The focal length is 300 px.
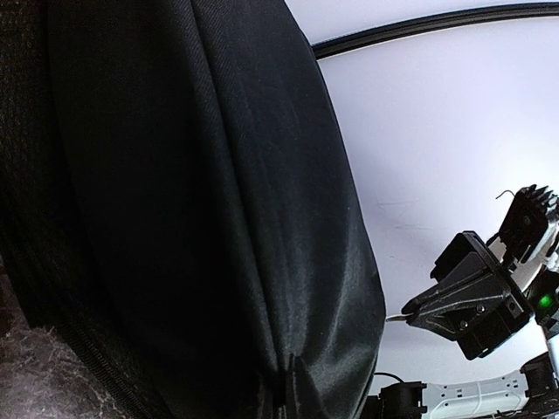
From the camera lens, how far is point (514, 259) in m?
0.18

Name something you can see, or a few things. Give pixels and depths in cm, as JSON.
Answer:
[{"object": "fabric", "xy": [218, 218], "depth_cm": 7.4}]

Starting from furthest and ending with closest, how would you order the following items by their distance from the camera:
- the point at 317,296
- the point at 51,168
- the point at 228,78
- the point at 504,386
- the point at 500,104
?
the point at 500,104 > the point at 504,386 > the point at 317,296 > the point at 51,168 > the point at 228,78

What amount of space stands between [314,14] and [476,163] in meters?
0.48

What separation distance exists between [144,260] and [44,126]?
0.219 feet

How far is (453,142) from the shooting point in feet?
1.90

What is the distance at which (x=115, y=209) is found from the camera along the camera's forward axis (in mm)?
88

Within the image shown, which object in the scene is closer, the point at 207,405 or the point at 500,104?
the point at 207,405

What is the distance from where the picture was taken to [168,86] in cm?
7.2

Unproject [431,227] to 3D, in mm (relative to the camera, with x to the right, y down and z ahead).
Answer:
(360, 38, 613)

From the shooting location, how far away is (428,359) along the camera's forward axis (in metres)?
0.62

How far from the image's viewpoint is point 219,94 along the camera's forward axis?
2.76 inches

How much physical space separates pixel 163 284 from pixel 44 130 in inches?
2.96

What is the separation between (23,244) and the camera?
88mm

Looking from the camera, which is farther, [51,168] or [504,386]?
[504,386]

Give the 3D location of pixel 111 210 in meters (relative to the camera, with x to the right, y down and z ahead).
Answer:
(-0.053, 0.000, 0.089)

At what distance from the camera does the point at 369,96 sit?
25.63 inches

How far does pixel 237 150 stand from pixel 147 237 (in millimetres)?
41
